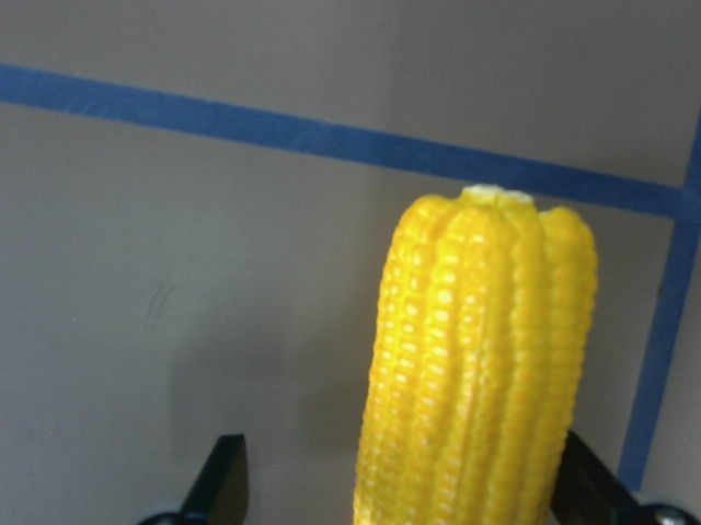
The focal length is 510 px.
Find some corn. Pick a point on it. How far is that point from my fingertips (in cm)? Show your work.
Where the fingertips would meet: at (392, 445), depth ≈ 16.0 cm
Corn: at (485, 305), depth ≈ 10.5 cm
Forward = object depth - fingertip depth = 10.5 - 16.0 = -5.5 cm
Right of the fingertips ≈ 1.5 cm
Down from the fingertips ≈ -4.9 cm
Straight-line distance = √(forward² + right² + down²) = √((-5.5)² + 1.5² + (-4.9)²) = 7.5 cm
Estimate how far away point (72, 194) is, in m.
0.141
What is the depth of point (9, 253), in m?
0.141
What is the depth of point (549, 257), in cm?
10.8
